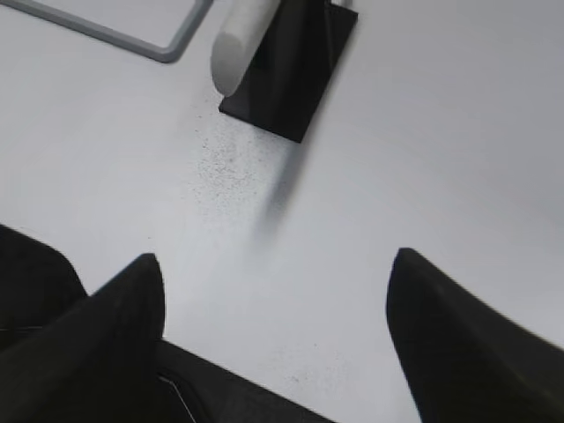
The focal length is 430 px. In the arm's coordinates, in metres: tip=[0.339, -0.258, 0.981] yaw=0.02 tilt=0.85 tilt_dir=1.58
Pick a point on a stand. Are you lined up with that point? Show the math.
Stand: pixel (296, 75)
Spot straight below the gripper: (273, 349)
Error right in the image ≈ 0.022 m
Error up in the image ≈ 0.226 m
Image right, in the arm's axes = (cos(yaw), sin(yaw)) = (cos(0.02), sin(0.02)) = (1.000, 0.020)
Image up, in the arm's axes = (-sin(yaw), cos(yaw)) = (-0.020, 1.000)
Move = error right · image right + error up · image up = 0.022 · (1.000, 0.020) + 0.226 · (-0.020, 1.000) = (0.017, 0.226) m
Target = tip + move = (0.339, -0.258) + (0.017, 0.226) = (0.356, -0.032) m
Distance to move = √(0.017² + 0.226²) = 0.227 m
Lined up (within 0.02 m)? 0.227 ≥ 0.02, so no
